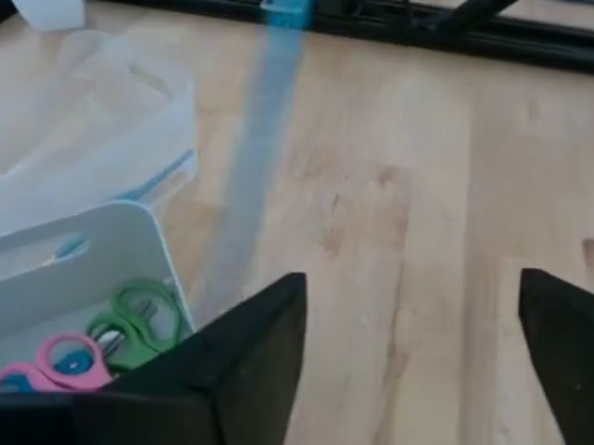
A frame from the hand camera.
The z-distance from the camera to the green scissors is 295 mm.
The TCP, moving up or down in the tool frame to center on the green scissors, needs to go 115 mm down.
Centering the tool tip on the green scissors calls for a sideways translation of 161 mm left.
